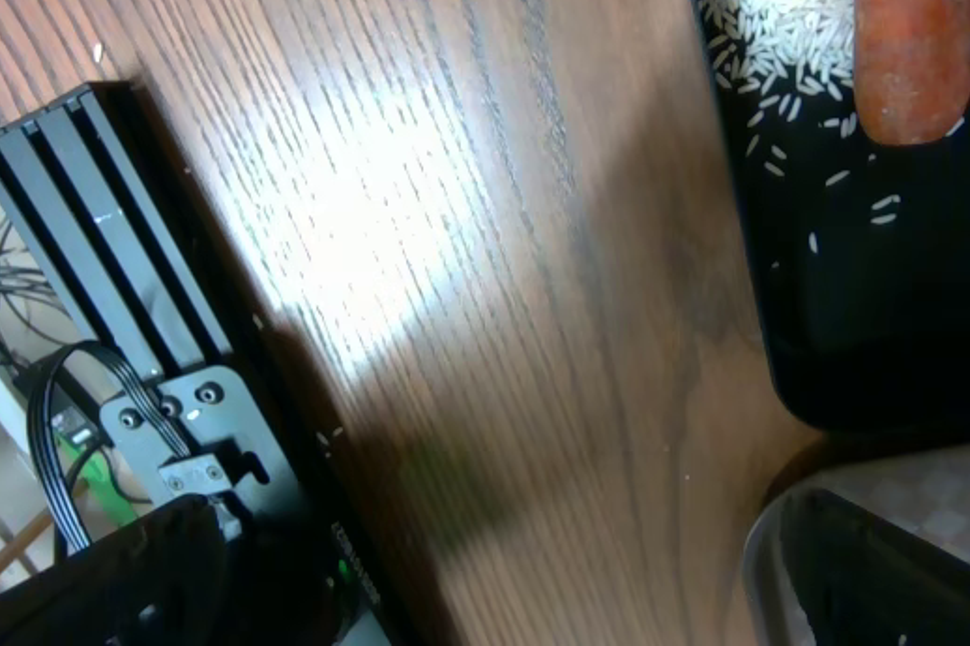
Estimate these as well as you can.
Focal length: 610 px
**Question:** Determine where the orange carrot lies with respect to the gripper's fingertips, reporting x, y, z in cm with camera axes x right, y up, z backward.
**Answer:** [11.0, 11.2, -6.1]

